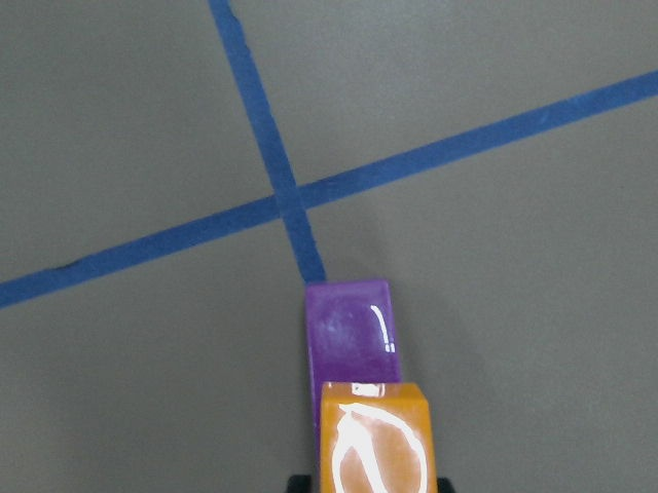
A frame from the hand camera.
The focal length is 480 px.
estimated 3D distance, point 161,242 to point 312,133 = 8 cm.
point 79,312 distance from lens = 20 cm.
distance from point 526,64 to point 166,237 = 17 cm.
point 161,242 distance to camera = 20 cm.
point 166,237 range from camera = 20 cm.
